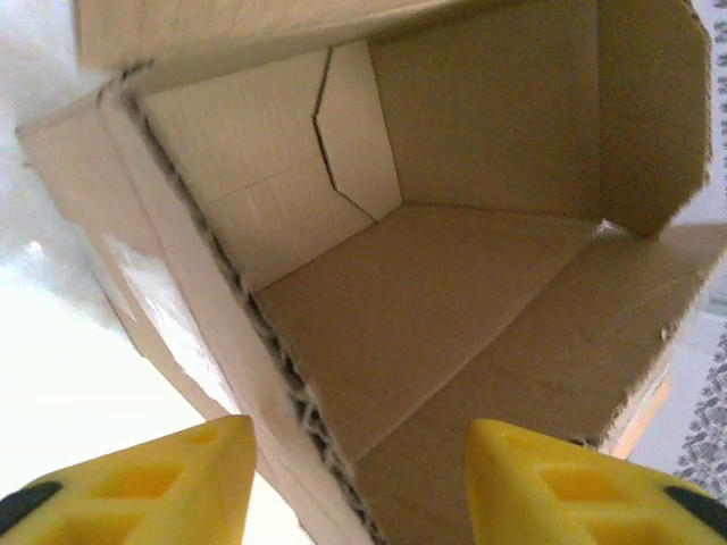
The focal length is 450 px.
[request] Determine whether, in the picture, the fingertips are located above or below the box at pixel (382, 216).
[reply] In the picture, the fingertips are below the box at pixel (382, 216).
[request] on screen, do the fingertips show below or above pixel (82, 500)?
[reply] The fingertips appear above pixel (82, 500) in the photo.
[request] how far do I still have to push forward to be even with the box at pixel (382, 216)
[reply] The box: 0.266 metres.
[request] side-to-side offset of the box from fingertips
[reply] Best guess: 0.018 metres to the right.
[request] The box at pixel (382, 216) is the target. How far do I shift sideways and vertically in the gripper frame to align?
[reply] It's 0.018 metres to the right and 0.040 metres down in the gripper's frame.
